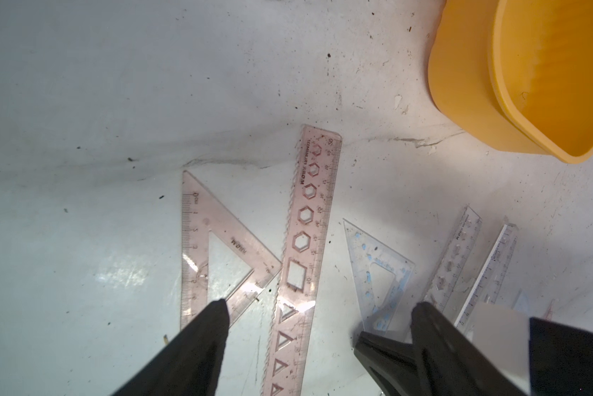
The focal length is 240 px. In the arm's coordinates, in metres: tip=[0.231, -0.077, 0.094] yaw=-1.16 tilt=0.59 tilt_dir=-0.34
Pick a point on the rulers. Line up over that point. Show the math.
Rulers: at (308, 228)
Where the gripper would land: (277, 251)
Gap right in the picture ≈ 0.023 m
Gap up in the picture ≈ 0.014 m
Picture right, in the arm's axes = (cos(yaw), sin(yaw)) = (cos(-1.16), sin(-1.16)) = (0.399, -0.917)
Picture up, in the arm's axes = (-sin(yaw), cos(yaw)) = (0.917, 0.399)
Move = gap right · picture right + gap up · picture up = 0.023 · (0.399, -0.917) + 0.014 · (0.917, 0.399) = (0.022, -0.016) m
Target = tip + move = (0.231, -0.077) + (0.022, -0.016) = (0.253, -0.093) m
Length of the move = √(0.022² + (-0.016)²) = 0.027 m
Lined up before the move (within 0.02 m)? 0.027 ≥ 0.02, so no
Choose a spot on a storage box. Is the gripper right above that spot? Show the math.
Storage box: at (461, 79)
Where the gripper would land: (277, 251)
Gap right in the picture ≈ 0.123 m
Gap up in the picture ≈ 0.113 m
Picture right, in the arm's axes = (cos(yaw), sin(yaw)) = (cos(-1.16), sin(-1.16)) = (0.399, -0.917)
Picture up, in the arm's axes = (-sin(yaw), cos(yaw)) = (0.917, 0.399)
Move = gap right · picture right + gap up · picture up = 0.123 · (0.399, -0.917) + 0.113 · (0.917, 0.399) = (0.153, -0.068) m
Target = tip + move = (0.231, -0.077) + (0.153, -0.068) = (0.384, -0.145) m
Length of the move = √(0.153² + (-0.068)²) = 0.167 m
Lined up (within 0.02 m)? 0.167 ≥ 0.02, so no
